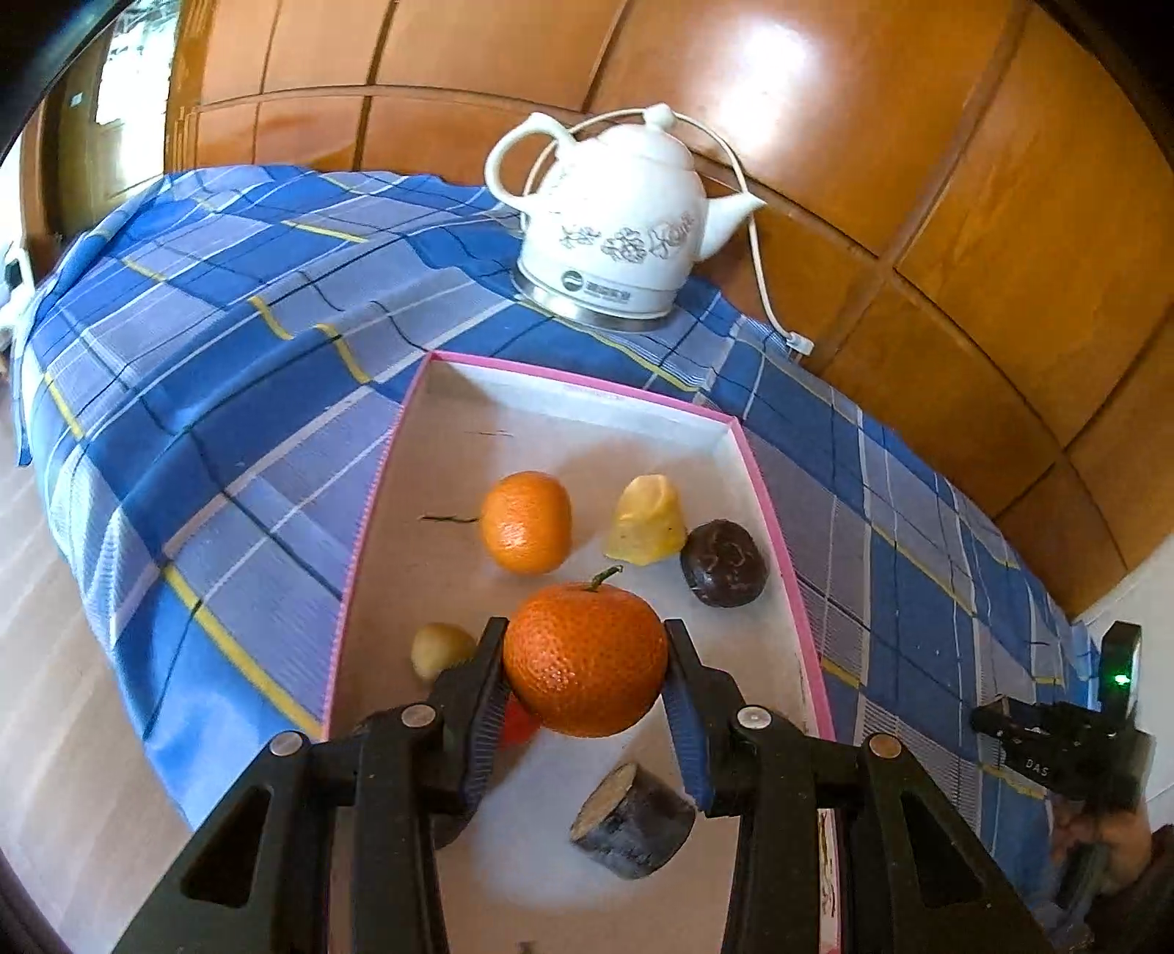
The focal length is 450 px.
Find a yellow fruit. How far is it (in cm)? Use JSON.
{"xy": [646, 531], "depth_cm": 19.0}
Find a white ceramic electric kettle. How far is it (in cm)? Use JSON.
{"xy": [621, 213], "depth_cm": 28.1}
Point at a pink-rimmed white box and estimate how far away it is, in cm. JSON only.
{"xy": [475, 419], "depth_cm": 23.8}
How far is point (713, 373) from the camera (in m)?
0.355
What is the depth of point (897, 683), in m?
0.227
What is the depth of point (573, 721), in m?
0.090
